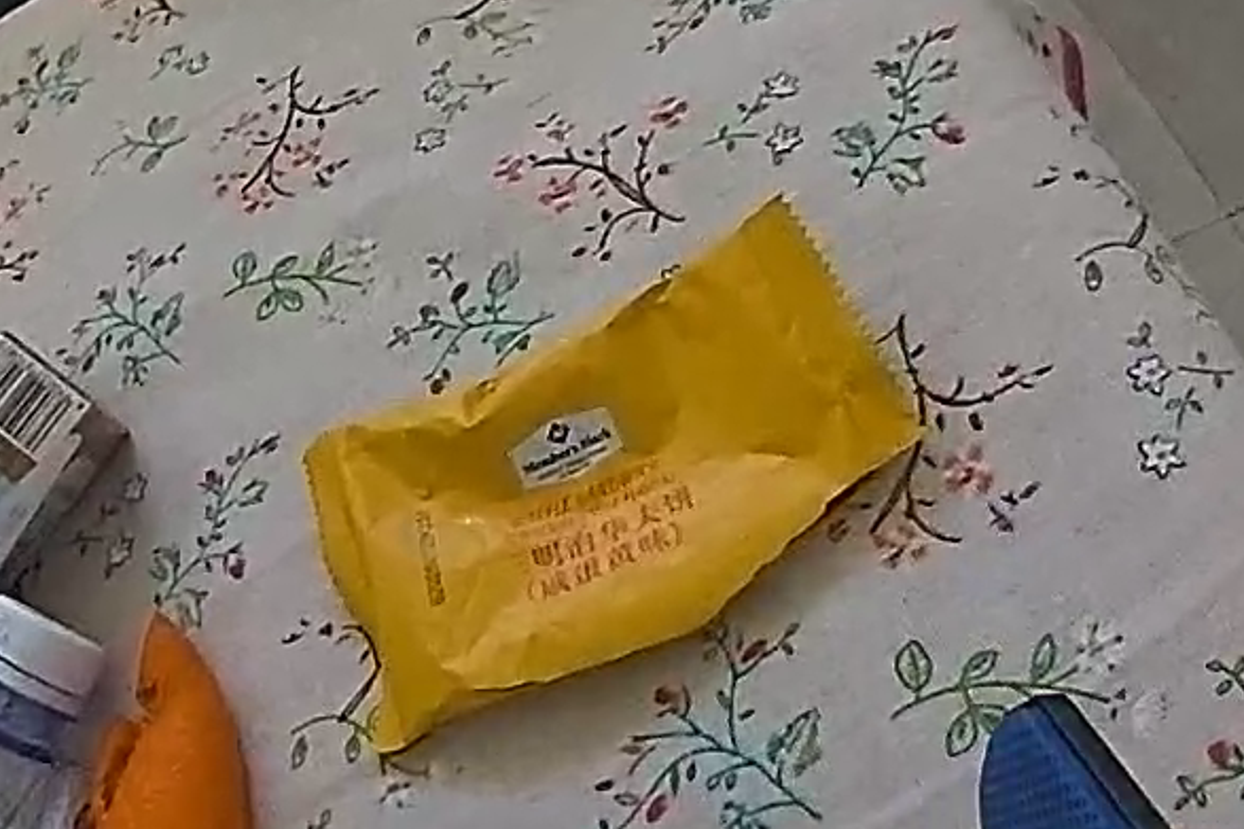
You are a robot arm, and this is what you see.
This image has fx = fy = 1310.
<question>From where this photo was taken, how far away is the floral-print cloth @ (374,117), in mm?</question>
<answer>386 millimetres from the camera.</answer>
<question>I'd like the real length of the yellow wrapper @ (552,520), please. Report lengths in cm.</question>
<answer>Best guess, 12.3 centimetres.</answer>
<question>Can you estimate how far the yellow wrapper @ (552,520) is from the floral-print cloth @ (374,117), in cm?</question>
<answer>15.7 centimetres or so.</answer>
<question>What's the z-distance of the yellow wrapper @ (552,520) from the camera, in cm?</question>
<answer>It's about 27.9 centimetres away.</answer>
